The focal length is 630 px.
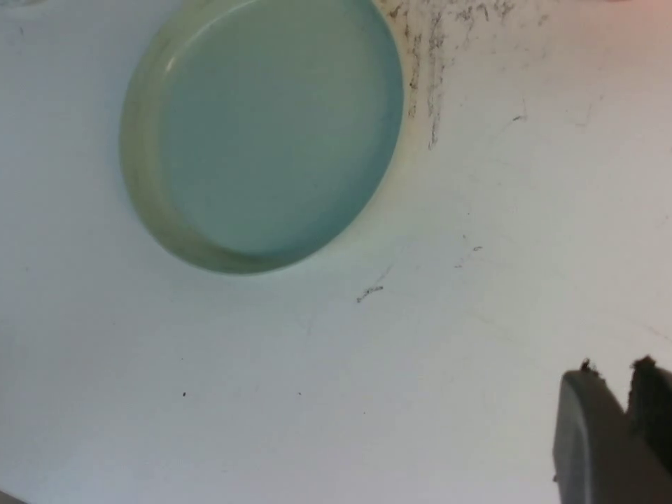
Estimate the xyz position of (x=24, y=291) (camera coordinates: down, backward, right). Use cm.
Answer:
(2.7, -45.0, -21.5)

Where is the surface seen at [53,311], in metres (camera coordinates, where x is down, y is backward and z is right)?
(0.040, -0.438, -0.190)

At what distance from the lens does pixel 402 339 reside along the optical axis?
13.31 inches

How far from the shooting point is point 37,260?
44.9cm

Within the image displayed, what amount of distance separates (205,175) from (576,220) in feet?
0.725

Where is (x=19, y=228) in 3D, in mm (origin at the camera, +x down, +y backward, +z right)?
(-16, -460, -222)

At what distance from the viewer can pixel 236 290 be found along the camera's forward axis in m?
0.383

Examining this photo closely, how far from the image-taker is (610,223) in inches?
12.00

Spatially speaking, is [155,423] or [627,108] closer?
[627,108]

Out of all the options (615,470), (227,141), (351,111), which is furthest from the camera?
(227,141)

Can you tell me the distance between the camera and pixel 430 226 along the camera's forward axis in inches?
13.41

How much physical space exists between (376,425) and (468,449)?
0.050 meters

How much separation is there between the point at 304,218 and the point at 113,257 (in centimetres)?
14.1

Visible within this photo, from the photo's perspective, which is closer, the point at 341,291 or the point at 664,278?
the point at 664,278

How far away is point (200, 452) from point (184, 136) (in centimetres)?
19.6

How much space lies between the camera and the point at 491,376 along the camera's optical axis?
0.317 meters

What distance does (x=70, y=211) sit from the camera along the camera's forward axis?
44.3 cm

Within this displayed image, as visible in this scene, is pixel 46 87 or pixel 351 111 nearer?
pixel 351 111

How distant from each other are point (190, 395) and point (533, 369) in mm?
202

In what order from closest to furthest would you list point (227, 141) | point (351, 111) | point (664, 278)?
point (664, 278), point (351, 111), point (227, 141)

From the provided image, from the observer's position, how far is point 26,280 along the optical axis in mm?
451

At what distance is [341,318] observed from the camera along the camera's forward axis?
0.354m

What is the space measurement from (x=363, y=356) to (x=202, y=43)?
22.6 centimetres
